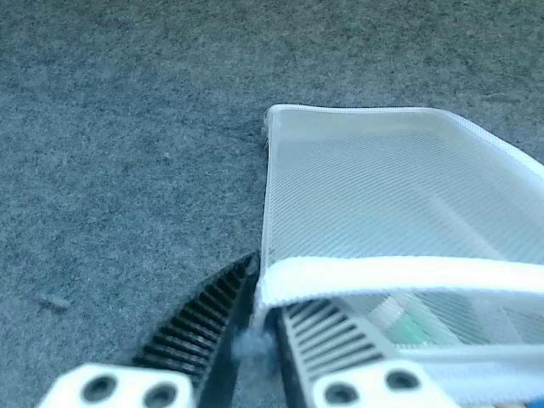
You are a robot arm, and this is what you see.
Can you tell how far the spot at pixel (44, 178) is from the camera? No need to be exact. ~12 inches
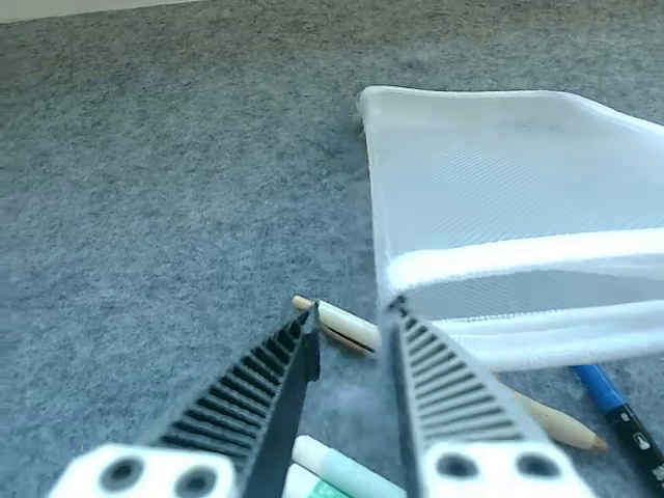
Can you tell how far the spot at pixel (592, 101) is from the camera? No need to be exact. ~12 inches
